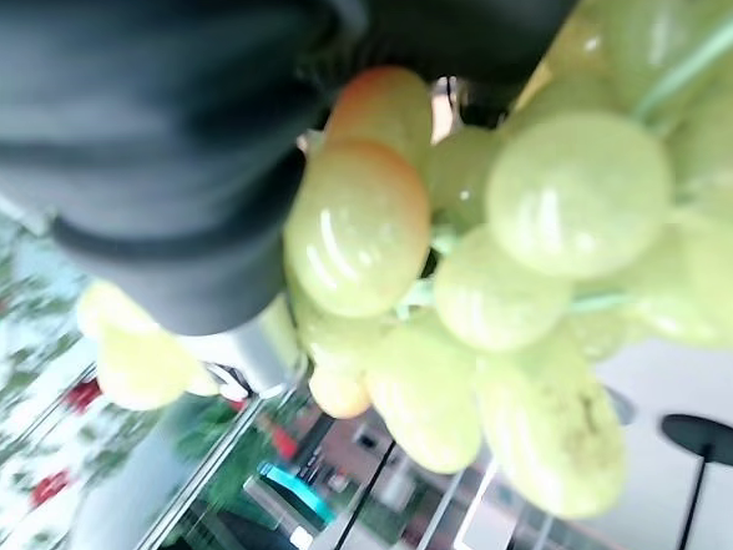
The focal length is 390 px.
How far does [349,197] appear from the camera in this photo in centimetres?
6.9

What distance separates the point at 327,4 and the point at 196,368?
89 millimetres

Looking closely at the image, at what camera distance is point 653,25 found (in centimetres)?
7.0

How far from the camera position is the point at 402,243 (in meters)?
0.073

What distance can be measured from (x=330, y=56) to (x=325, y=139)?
0.017 meters

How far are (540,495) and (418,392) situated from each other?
0.027 metres

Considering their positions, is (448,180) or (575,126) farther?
(448,180)

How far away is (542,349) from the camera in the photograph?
80 millimetres

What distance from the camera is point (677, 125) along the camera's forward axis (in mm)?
70

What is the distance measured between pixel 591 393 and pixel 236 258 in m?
0.071

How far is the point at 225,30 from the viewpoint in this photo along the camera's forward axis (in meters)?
0.054

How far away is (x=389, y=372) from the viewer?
84 millimetres

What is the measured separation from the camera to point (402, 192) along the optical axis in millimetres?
71

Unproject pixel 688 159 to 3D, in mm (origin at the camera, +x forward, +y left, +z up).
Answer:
(65, -49, 18)

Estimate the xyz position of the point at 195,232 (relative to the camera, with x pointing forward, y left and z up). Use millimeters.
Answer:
(64, 28, 7)
